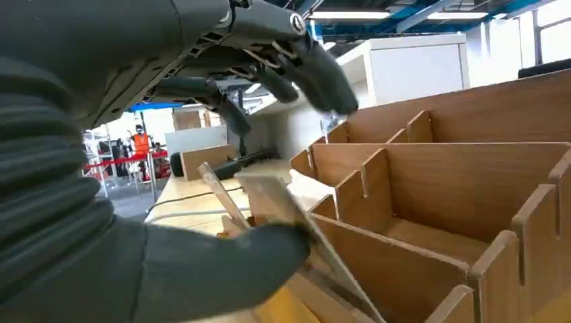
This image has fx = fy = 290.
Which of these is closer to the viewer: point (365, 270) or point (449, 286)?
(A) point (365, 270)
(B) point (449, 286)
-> (B)
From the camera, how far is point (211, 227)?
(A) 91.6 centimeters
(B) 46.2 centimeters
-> (B)
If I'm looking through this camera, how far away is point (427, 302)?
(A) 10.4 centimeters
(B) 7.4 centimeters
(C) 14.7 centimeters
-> (A)
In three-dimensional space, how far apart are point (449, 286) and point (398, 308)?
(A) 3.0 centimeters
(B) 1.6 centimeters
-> (A)
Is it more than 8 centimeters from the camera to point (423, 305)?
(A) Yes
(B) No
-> (A)
